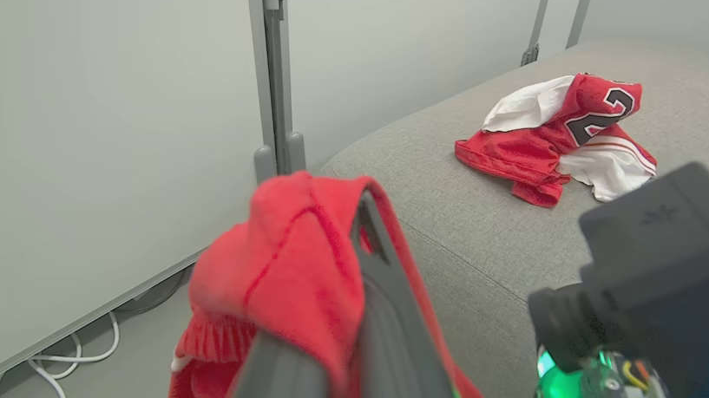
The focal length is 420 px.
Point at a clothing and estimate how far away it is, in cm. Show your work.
Pixel: (548, 140)
Edge pixels: (463, 162), (623, 131)
Span in pixels = sqrt((623 - 463)**2 + (162 - 131)**2) = 163 px
Real span ~ 18.5 cm
Distance = focal length * real span / span in pixels = 420 * 18.5 / 163 = 47.7 cm
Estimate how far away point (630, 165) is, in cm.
47.5
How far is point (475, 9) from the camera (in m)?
1.114
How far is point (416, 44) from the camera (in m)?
1.006
